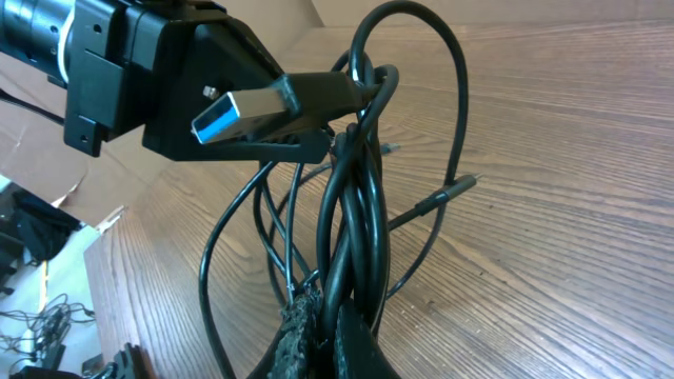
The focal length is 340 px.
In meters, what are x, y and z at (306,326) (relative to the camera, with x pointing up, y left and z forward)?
(-0.030, 0.006, 0.073)

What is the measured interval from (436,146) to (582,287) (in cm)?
23.5

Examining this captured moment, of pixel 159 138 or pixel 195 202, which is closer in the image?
pixel 159 138

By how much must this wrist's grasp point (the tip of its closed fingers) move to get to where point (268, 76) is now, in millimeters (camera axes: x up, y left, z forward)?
(87, 31, 65)

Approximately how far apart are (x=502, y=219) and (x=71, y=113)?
0.362 meters

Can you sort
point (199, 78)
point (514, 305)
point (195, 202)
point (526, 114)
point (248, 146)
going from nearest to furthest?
1. point (199, 78)
2. point (248, 146)
3. point (514, 305)
4. point (526, 114)
5. point (195, 202)

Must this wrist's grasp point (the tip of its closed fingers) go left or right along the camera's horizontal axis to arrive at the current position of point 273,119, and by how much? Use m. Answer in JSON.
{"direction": "left", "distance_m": 0.019}

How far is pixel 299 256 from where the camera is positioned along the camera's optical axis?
0.430 metres

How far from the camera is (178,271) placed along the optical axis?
1.849 ft

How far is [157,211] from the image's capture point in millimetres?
728

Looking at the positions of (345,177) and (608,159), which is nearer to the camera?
(345,177)

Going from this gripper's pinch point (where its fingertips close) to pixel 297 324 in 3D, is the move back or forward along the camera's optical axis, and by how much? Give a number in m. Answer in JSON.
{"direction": "back", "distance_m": 0.021}

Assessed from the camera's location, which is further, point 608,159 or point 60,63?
point 608,159

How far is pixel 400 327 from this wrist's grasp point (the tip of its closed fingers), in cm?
27.2

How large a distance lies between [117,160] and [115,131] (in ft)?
2.472

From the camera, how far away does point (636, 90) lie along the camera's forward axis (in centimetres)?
37.2

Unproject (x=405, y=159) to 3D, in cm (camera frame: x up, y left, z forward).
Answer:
(3.9, -9.9, 47.3)

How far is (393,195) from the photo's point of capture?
0.444 meters

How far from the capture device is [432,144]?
1.530 feet

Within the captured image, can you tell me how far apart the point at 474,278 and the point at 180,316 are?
16.12 inches

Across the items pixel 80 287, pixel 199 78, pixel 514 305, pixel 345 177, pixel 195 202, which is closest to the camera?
pixel 345 177

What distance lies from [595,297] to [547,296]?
3.4 centimetres

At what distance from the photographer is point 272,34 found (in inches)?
35.98

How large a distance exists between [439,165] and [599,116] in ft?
0.583

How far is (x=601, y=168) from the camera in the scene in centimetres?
33.8

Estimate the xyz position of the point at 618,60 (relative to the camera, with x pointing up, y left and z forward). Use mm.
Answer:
(153, -342, 408)

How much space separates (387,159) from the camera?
49.1 centimetres
